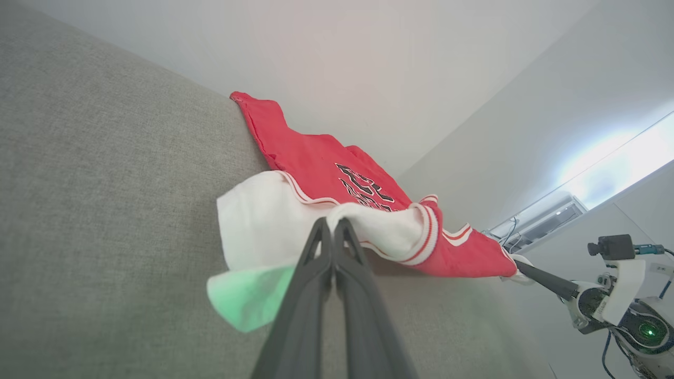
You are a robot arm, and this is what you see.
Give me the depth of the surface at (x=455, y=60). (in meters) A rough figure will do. 0.58
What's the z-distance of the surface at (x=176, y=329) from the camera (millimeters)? 138
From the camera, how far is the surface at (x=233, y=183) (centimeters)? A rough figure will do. 23
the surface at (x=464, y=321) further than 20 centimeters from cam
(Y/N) Y.
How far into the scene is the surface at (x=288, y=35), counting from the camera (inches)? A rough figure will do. 18
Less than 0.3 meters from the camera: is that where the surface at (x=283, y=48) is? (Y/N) N.
